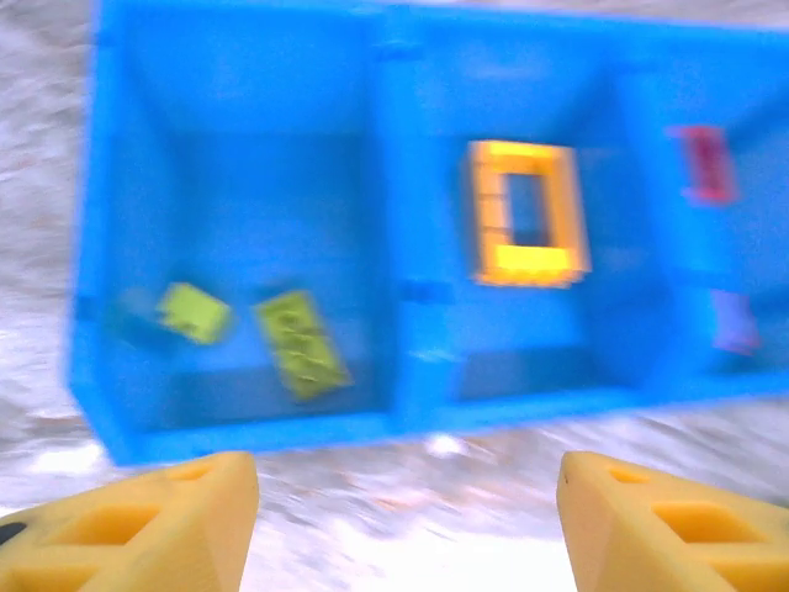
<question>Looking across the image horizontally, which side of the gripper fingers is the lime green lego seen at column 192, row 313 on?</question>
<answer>left</answer>
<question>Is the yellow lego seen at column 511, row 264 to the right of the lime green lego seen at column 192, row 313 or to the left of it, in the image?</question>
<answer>right</answer>
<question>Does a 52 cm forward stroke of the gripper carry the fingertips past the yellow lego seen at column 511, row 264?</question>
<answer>yep</answer>
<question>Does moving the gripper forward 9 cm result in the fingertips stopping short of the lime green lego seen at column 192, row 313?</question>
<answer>yep</answer>
